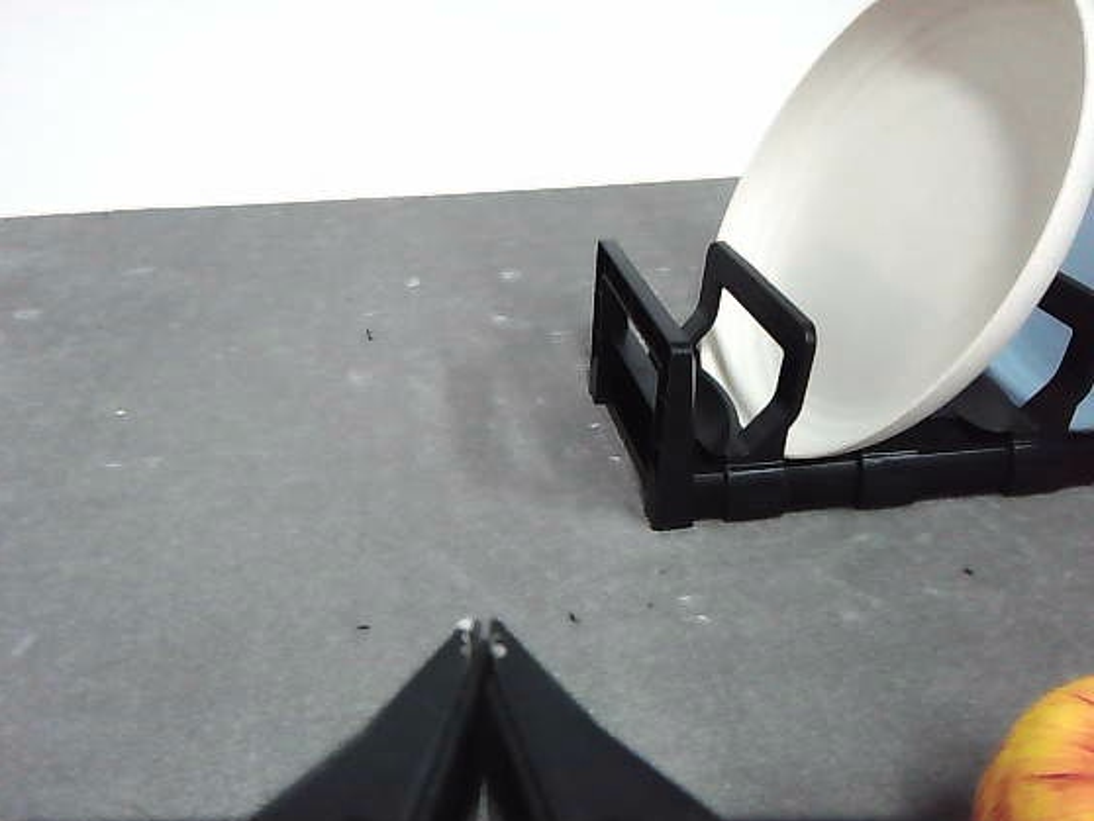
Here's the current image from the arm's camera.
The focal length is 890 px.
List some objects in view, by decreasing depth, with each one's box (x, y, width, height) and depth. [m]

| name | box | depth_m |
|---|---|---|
| light blue plate | [988, 204, 106, 227] | 0.417 |
| white plate | [702, 0, 392, 459] | 0.360 |
| black dish rack | [590, 241, 504, 288] | 0.345 |

